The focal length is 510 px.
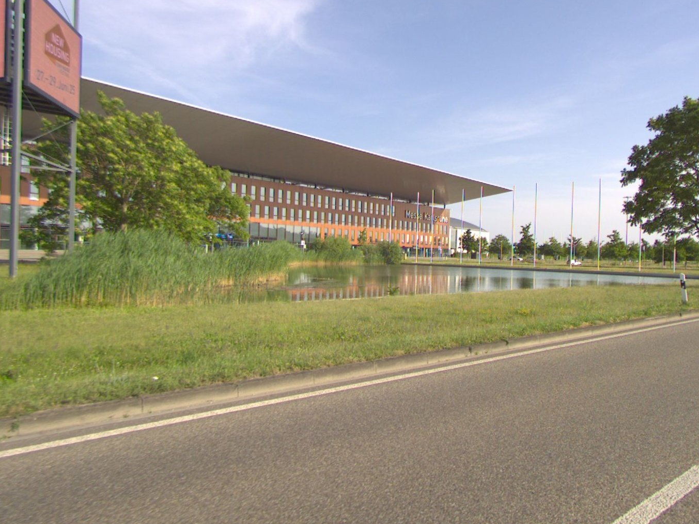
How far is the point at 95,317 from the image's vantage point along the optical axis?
12.5 metres

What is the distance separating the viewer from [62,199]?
31025 millimetres

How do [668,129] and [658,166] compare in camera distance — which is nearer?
[658,166]

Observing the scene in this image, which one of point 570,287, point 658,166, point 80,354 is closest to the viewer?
point 80,354

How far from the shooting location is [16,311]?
13.1 metres

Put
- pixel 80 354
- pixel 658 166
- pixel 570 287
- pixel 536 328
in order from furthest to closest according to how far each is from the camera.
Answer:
1. pixel 658 166
2. pixel 570 287
3. pixel 536 328
4. pixel 80 354

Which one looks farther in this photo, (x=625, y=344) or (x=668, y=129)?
(x=668, y=129)

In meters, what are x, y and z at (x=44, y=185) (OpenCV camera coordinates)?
(-18.35, -4.49, 31.80)

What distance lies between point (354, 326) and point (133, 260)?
7.13 meters

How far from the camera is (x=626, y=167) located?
3524cm

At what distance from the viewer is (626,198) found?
34.9 m

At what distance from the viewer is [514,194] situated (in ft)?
253

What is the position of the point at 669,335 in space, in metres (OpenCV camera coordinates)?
(6.42, 1.41, 10.01)

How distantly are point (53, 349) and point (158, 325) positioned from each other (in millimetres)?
3059

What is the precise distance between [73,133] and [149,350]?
84.1ft

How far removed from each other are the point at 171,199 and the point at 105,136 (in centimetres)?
616

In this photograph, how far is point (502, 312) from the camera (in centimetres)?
1529

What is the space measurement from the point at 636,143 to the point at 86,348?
122 feet

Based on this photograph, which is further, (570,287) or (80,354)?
(570,287)

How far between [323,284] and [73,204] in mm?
17949

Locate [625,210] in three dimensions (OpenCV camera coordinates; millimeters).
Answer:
(19616, -3466, 35436)

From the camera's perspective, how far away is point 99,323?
11.7 m

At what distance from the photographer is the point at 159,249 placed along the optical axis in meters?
20.3
